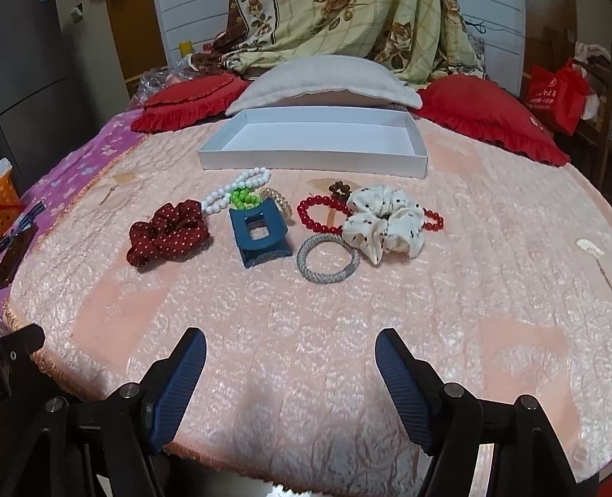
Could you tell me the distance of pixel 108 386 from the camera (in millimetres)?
169

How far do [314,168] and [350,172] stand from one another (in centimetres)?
4.9

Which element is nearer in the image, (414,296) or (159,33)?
(414,296)

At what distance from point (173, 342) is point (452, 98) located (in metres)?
0.683

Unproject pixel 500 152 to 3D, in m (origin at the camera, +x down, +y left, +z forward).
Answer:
(-0.188, -0.379, 0.434)

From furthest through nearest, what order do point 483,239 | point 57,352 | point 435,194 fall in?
1. point 435,194
2. point 483,239
3. point 57,352

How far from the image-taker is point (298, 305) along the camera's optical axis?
225 mm

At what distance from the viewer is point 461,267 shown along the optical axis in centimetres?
24.2

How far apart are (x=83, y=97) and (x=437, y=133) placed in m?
2.045

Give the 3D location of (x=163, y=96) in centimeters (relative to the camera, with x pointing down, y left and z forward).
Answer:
(-41.3, 37.3, 61.0)

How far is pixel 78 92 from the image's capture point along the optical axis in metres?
1.196

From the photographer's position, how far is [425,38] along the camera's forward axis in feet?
2.602

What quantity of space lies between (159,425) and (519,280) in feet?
0.998

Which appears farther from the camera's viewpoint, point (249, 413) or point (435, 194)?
point (435, 194)

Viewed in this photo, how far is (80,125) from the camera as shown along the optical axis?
1189mm

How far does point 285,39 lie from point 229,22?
248 millimetres

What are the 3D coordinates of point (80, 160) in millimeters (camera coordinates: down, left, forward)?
(-266, 646, 599)

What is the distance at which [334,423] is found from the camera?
155 millimetres

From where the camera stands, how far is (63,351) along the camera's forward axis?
0.615 ft

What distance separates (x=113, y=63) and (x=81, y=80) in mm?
336

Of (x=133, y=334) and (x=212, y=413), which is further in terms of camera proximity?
(x=133, y=334)

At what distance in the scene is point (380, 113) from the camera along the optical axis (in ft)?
1.613

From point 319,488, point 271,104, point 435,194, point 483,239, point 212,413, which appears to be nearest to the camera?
point 319,488
